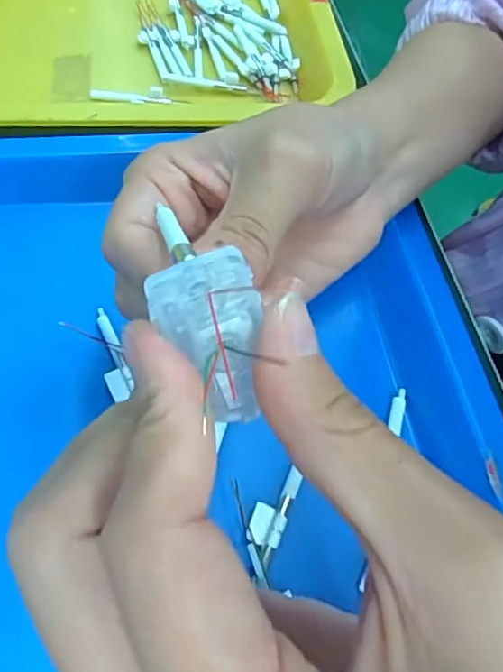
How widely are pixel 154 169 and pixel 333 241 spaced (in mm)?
66

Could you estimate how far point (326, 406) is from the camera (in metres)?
0.114

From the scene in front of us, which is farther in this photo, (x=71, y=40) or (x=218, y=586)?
(x=71, y=40)

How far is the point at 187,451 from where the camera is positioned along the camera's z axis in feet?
0.324

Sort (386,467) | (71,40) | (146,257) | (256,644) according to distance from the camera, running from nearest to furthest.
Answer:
(256,644) → (386,467) → (146,257) → (71,40)

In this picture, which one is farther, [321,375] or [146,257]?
[146,257]

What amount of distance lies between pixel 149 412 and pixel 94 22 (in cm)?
34.8

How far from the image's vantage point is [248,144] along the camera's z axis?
0.168 metres

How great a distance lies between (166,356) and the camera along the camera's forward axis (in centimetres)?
10.8

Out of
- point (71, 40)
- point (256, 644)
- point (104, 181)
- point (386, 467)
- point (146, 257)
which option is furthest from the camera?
point (71, 40)

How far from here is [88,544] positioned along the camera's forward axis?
10.4 cm

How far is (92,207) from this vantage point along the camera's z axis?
0.967 ft

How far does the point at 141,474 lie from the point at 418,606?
4.8cm

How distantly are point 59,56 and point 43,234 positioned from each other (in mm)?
133

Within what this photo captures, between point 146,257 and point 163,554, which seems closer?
point 163,554

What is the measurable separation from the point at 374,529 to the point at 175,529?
3.7 cm

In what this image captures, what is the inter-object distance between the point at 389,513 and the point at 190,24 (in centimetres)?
35.0

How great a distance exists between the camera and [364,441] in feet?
0.373

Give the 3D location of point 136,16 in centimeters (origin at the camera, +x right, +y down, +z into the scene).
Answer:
(-7.8, -21.8, 35.7)

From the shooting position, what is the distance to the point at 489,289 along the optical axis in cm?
31.8

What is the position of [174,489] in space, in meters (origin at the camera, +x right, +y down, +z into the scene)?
(-0.013, 0.023, 0.095)

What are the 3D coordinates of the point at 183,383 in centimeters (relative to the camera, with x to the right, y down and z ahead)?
(-1.3, 0.8, 10.5)

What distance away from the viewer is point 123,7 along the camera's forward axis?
361 mm
